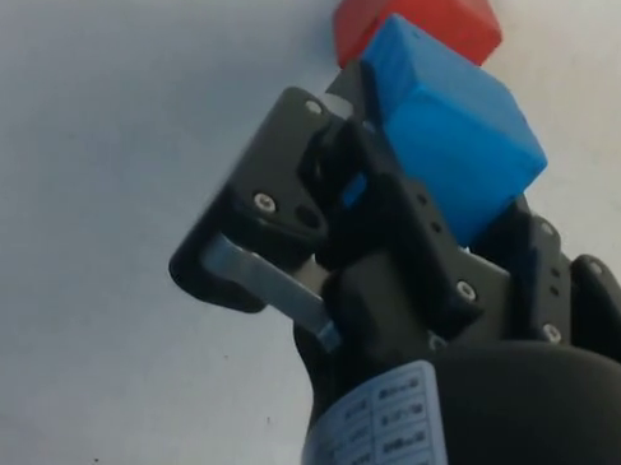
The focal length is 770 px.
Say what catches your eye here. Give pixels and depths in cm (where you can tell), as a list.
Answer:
- blue cube (453, 136)
- red cube (418, 1): 30.2 cm

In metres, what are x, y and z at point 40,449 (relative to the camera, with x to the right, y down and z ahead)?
(-0.191, 0.154, 0.555)

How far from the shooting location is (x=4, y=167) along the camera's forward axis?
0.406 metres

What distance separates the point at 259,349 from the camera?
0.497m

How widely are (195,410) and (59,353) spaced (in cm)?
10.0

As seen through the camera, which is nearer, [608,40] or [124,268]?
[608,40]

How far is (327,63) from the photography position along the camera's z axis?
0.373 meters

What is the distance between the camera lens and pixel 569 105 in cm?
38.9

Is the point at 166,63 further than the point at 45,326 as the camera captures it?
No

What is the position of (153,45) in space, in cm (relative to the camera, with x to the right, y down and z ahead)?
(-7.3, -8.7, 36.6)

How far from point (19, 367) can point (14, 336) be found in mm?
28

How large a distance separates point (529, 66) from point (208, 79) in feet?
0.509

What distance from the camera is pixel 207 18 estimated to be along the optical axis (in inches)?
14.10

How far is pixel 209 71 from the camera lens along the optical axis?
37.5cm

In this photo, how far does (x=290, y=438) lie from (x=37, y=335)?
18.9 centimetres

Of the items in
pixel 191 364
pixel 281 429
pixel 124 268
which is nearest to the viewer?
pixel 124 268

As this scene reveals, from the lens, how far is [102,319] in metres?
0.476

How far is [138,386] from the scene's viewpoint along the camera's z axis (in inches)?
20.32
